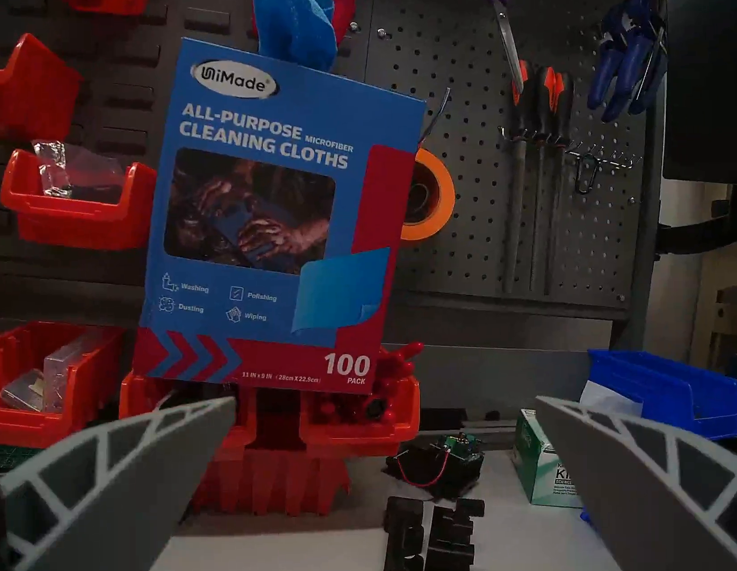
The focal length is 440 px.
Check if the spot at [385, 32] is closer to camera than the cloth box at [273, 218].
no
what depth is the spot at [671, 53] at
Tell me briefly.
Around 415 mm.
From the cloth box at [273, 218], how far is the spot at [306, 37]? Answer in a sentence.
The distance is about 145 mm.
